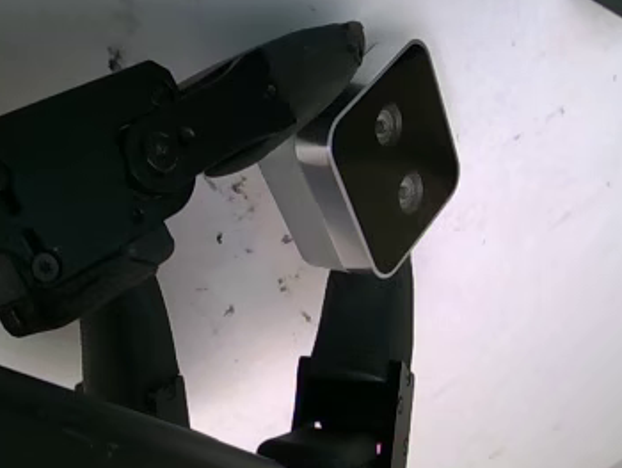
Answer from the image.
Query: Which is further off, the point at x=118, y=6 or the point at x=41, y=349?
Result: the point at x=41, y=349
Query: Report the depth value at the point at x=482, y=228. (Unit: inches) Round it.
Result: 10 inches
Query: From the camera's viewpoint, is the point at x=500, y=121 closer in than the point at x=239, y=184?
Result: no
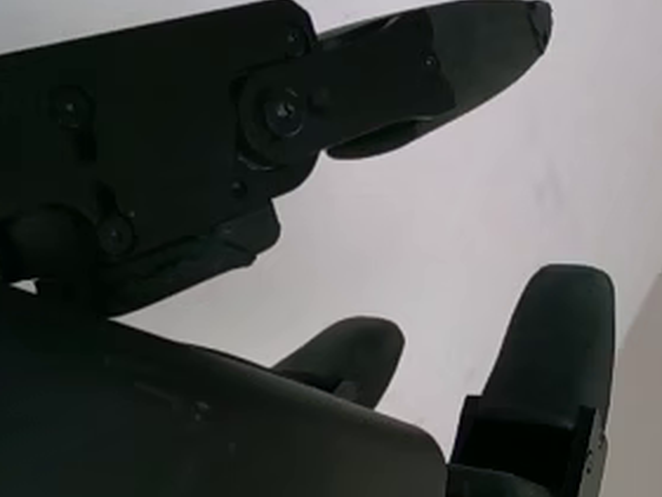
Query: Which is further off, the point at x=597, y=222 or the point at x=408, y=264?
Result: the point at x=597, y=222
Query: Report the depth value at the point at x=646, y=260. (Unit: inches) Round it.
Result: 29 inches
Query: From the camera's viewpoint, is the point at x=434, y=321 closer in than the point at x=559, y=206?
Result: yes
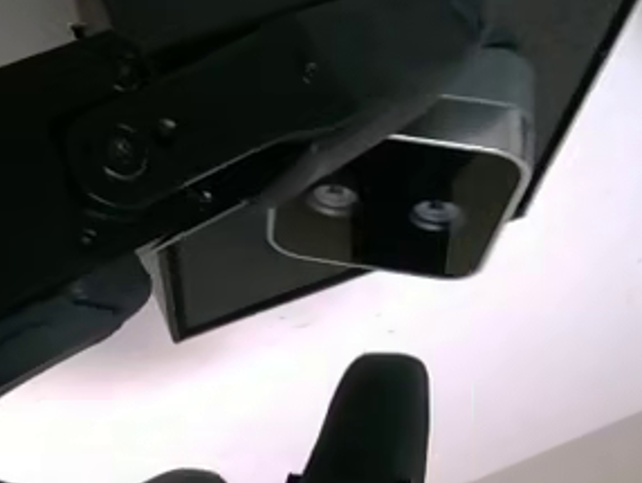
Query: Which is further off, the point at x=147, y=385 or the point at x=492, y=41?
Result: the point at x=147, y=385
Query: Report the depth value at the point at x=519, y=228. (Unit: inches) Round it.
Result: 13 inches
Query: From the camera's viewpoint, is the point at x=306, y=304 closer in than the point at x=521, y=75?
Result: no
